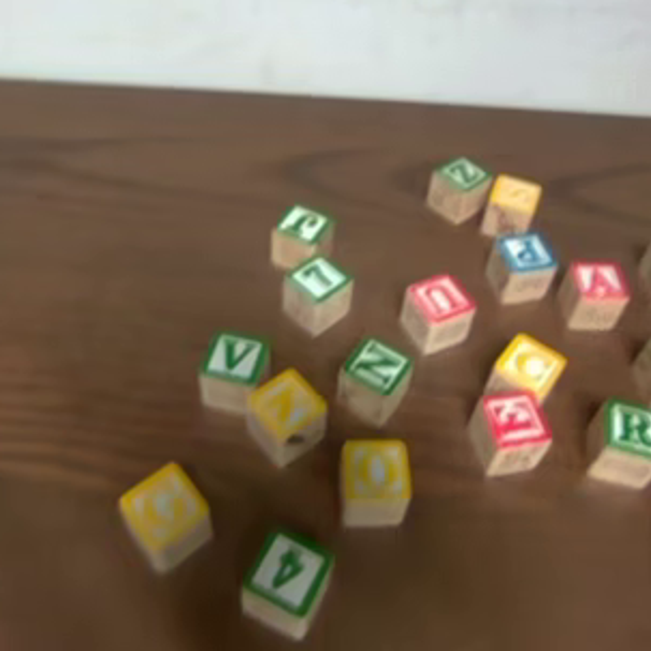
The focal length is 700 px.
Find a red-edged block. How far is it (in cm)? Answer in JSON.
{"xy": [437, 306], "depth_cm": 39.5}
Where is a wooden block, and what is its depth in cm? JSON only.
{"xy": [166, 512], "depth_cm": 30.8}
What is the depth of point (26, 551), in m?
0.322
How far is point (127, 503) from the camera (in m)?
0.309
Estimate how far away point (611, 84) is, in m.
0.571
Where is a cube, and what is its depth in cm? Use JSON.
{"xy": [284, 413], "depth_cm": 34.4}
